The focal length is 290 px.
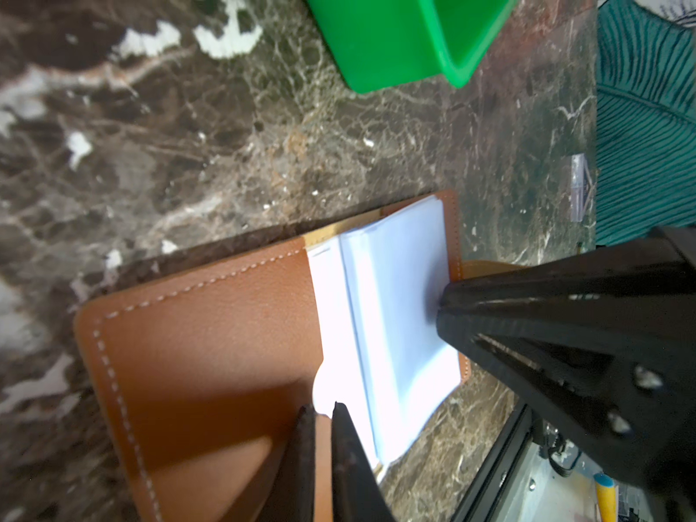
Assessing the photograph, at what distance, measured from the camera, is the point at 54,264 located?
55 mm

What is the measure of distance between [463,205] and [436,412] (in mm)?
114

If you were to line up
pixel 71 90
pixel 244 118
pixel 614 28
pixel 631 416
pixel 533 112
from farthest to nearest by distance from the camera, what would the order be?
pixel 614 28, pixel 533 112, pixel 631 416, pixel 244 118, pixel 71 90

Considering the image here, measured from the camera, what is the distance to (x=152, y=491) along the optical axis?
67 mm

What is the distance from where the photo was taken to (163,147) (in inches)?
2.68

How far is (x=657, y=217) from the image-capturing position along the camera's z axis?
1.646 ft

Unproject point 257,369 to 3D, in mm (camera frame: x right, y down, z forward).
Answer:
(-27, 29, 84)

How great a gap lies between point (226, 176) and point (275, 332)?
0.045 m

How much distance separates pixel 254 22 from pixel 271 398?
4.13 inches

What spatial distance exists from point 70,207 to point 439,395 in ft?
0.539

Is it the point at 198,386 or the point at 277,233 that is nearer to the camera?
the point at 198,386

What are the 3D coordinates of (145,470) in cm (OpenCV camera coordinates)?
(-4.8, 4.6, 6.6)

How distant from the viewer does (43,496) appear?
0.057 meters

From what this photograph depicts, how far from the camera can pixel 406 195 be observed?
0.141 m

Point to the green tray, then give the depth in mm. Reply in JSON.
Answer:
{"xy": [400, 40], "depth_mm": 83}

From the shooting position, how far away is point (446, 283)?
0.508ft

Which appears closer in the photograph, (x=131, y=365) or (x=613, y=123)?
(x=131, y=365)

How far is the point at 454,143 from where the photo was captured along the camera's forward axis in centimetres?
17.0

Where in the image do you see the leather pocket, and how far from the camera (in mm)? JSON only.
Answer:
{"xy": [205, 338], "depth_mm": 73}
